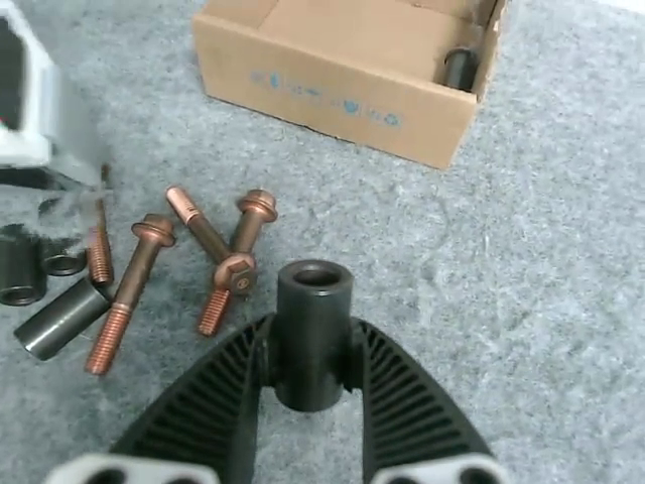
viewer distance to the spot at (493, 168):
26.3 cm.
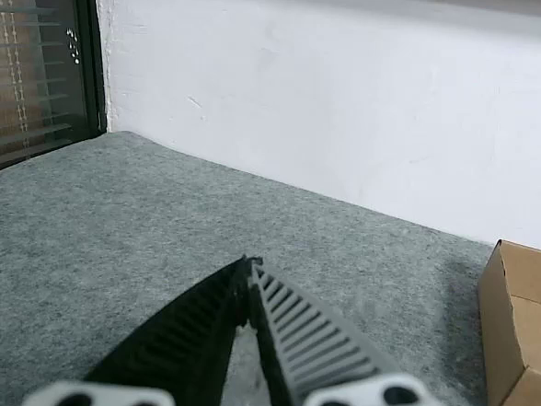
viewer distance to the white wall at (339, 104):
45.5 cm.
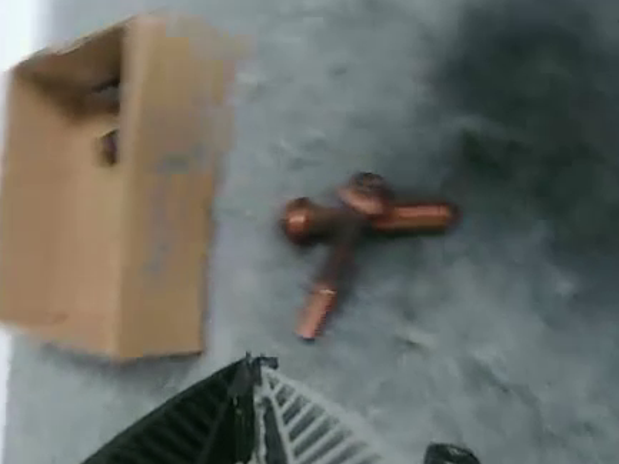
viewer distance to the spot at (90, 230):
41.0 cm.
